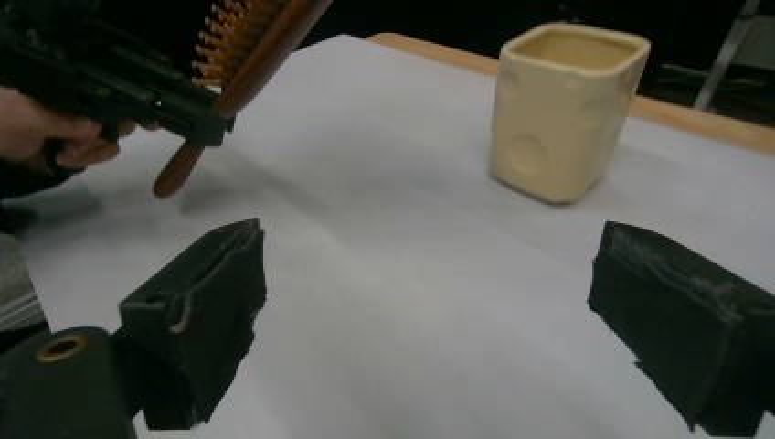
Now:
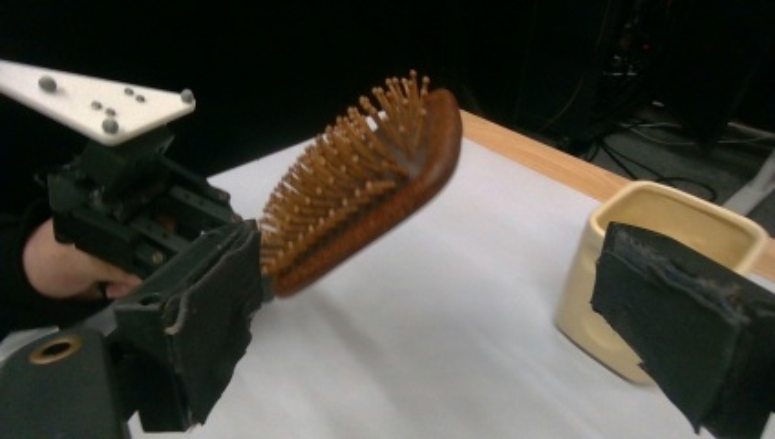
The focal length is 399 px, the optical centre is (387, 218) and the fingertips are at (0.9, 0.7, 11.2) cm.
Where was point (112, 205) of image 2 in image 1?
[51, 45]
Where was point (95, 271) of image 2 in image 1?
[42, 125]
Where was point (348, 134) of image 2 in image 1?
out of view
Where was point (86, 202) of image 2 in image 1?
[24, 41]
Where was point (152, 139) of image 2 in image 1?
out of view
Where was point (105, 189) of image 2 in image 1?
[41, 28]
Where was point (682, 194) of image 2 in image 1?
[585, 31]
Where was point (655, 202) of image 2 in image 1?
[563, 42]
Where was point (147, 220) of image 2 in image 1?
[89, 64]
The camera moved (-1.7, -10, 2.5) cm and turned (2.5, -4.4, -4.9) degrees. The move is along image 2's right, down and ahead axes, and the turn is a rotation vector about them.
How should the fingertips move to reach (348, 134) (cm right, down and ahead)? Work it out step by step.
In image 1: out of view, so can't triangulate
Depth by eye ≈ 17.1 cm
Right of the camera = (x − centre x) × depth / focal length = (348 − 387) × 17.1 / 399 = -1.7 cm
Down from the camera = (y − centre y) × depth / focal length = (134 − 218) × 17.1 / 399 = -3.6 cm
From the fingertips = (right, down, depth) − fingertips = (-1.7, -3.6, 17.1) − (0.9, 0.7, 11.2) = (-2.6, -4.3, 5.9) cm
Would the fingertips close on that exact spot? no
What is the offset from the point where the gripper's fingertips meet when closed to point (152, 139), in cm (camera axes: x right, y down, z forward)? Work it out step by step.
In image 1: out of view, so can't triangulate
Depth by eye ≈ 22.4 cm
Right of the camera = (x − centre x) × depth / focal length = (152 − 387) × 22.4 / 399 = -13.2 cm
Down from the camera = (y − centre y) × depth / focal length = (139 − 218) × 22.4 / 399 = -4.4 cm
From the fingertips = (right, down, depth) − fingertips = (-13.2, -4.4, 22.4) − (0.9, 0.7, 11.2) = (-14.1, -5.1, 11.2) cm
Would the fingertips close on that exact spot? no
